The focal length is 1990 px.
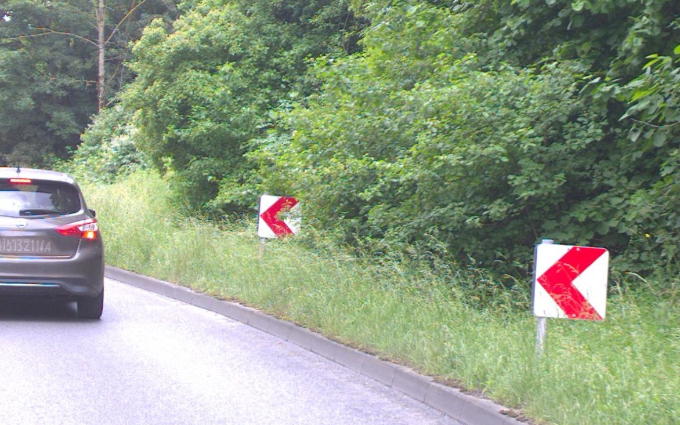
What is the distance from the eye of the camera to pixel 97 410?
12973mm

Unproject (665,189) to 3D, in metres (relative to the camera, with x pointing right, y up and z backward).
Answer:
(2.94, 0.20, -17.96)

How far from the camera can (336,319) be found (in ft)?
58.6

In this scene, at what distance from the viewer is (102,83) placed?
68.1 metres

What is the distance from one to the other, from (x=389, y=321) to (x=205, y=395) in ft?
8.20

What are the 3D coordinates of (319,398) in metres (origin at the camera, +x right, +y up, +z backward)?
(-0.14, -1.30, -14.07)

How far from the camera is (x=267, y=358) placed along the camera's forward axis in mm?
17006

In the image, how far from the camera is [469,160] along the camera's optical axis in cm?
1771

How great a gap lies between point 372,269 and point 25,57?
49.4 metres

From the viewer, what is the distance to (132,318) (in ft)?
68.4

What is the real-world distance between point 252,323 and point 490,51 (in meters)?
3.76

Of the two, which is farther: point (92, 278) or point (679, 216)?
point (92, 278)

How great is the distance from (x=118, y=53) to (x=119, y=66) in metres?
0.43

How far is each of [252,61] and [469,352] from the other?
20375mm

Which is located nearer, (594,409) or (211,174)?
(594,409)

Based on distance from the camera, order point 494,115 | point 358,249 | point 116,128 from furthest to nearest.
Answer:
point 116,128 → point 358,249 → point 494,115

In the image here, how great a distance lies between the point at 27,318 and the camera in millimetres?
20320

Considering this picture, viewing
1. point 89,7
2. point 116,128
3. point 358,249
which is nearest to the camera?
point 358,249

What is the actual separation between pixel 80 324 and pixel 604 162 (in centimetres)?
542

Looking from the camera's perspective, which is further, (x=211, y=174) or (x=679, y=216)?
(x=211, y=174)

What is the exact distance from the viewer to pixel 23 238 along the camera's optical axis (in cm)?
1937

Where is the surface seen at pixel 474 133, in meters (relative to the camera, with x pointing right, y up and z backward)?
(1.36, 0.80, -20.17)

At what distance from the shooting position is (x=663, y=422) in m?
9.83
